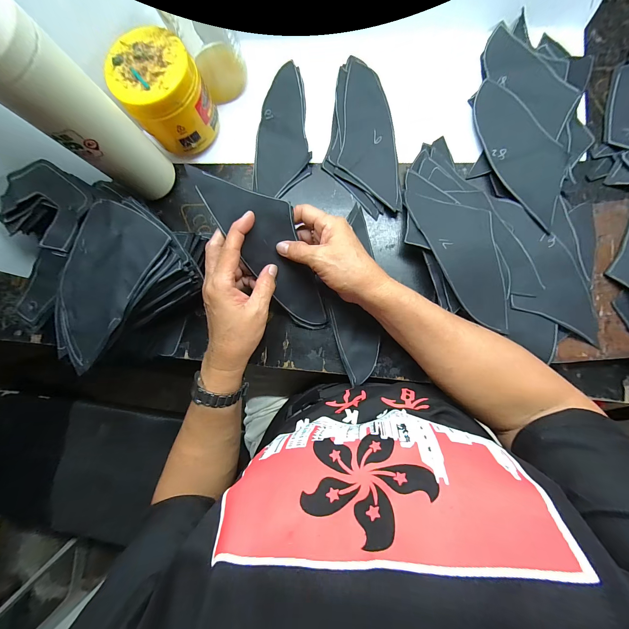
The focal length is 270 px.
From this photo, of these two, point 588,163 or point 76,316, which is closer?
point 76,316

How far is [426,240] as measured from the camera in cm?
30.6

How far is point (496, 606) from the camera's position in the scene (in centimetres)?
12.7

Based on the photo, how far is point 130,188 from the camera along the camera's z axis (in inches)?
13.17

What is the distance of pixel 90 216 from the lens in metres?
0.283

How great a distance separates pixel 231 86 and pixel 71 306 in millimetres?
333

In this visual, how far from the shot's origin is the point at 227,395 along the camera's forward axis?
0.958ft

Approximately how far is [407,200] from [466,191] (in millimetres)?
67

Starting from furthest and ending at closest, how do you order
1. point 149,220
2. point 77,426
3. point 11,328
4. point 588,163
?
point 77,426, point 11,328, point 588,163, point 149,220

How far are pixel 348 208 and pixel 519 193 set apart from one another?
196mm

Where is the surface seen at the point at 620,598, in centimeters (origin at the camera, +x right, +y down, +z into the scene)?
(13.7, 12.7, 12.0)

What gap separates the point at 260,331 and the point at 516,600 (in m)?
0.250

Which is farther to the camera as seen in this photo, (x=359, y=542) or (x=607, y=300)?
(x=607, y=300)

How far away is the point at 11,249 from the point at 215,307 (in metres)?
0.289

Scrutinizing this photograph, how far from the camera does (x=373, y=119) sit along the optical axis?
1.138 ft

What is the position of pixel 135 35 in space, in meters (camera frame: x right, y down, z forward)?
(-0.192, -0.299, 0.288)

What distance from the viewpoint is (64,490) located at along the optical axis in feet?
1.933

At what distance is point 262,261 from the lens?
30.8 cm

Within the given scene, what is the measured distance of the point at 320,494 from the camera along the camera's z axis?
0.190 metres

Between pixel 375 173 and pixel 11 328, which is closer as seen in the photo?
pixel 375 173

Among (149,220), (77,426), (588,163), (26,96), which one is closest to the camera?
(26,96)

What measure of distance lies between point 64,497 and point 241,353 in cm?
66.2

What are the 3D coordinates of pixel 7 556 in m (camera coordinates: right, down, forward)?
(-1.423, 1.123, 1.251)
